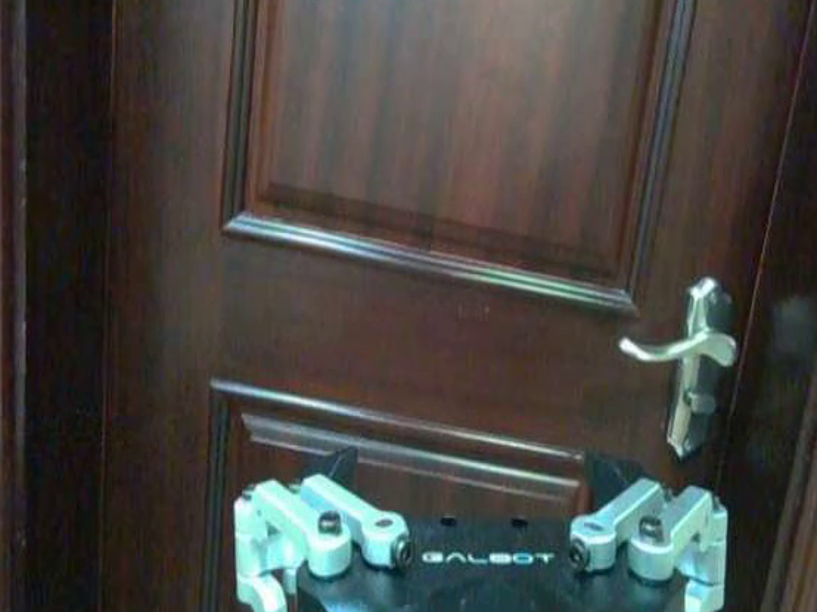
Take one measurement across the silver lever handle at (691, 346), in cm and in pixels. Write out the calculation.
True size ≈ 10.7 cm
Edges: (620, 343), (736, 349)
Size in pixels = √((736 - 620)² + (349 - 343)²) = 116 px
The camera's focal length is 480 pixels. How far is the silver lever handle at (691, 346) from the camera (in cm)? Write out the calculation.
Distance from the camera = focal length · true size / size in pixels = 480 · 10.7 / 116 = 44.3 cm
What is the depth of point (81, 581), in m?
0.488
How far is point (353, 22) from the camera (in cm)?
45.3
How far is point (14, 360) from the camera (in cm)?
39.1
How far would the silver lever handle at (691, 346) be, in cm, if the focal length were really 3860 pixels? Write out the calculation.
Distance from the camera = focal length · true size / size in pixels = 3860 · 10.7 / 116 = 356.1 cm
